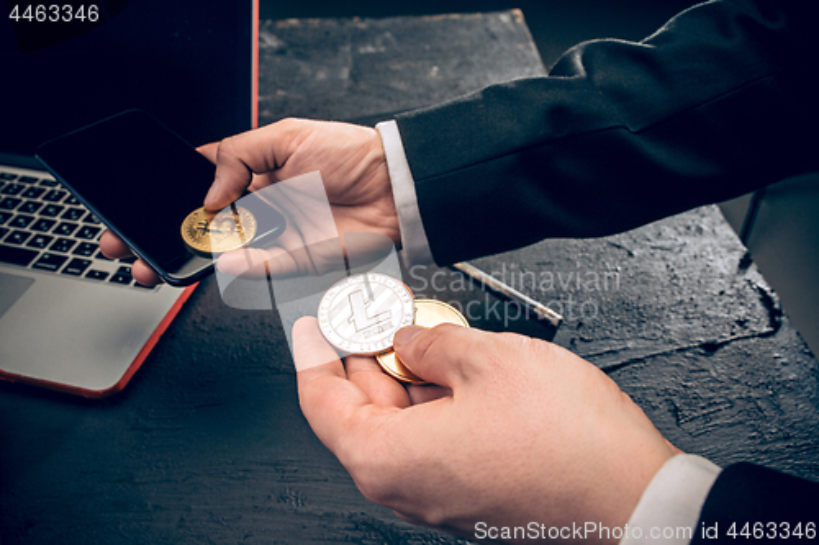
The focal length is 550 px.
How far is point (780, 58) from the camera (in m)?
0.236
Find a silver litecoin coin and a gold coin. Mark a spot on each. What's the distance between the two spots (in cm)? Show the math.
Silver litecoin coin: pixel (366, 313), depth ≈ 23.8 cm
Gold coin: pixel (423, 319), depth ≈ 23.9 cm
Difference across the image ≈ 2.5 cm
Depth difference = 23.9 - 23.8 = 0.1 cm
Distance = √(difference across the image² + depth difference²) = √(2.5² + 0.1²) = 2.5 cm
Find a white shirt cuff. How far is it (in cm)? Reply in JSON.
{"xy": [405, 198], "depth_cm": 24.2}
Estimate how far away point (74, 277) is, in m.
0.243
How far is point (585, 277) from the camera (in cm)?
26.3
